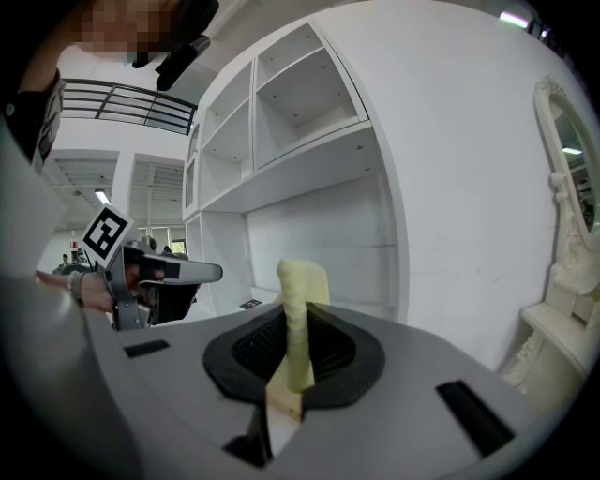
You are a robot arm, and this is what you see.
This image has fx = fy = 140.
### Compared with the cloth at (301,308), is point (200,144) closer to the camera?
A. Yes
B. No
B

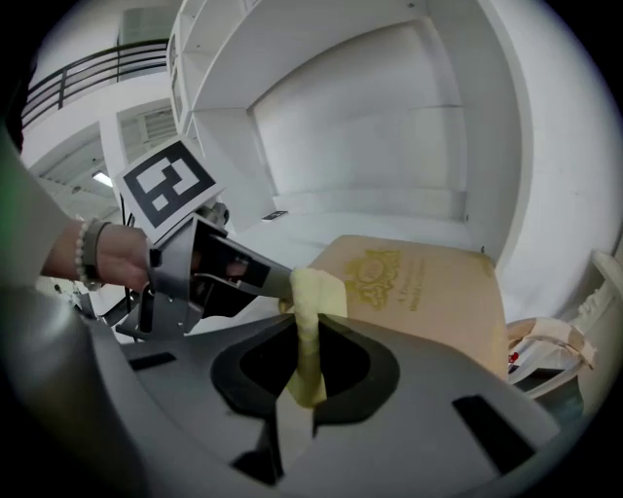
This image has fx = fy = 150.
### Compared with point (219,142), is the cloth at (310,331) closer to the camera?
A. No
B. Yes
B

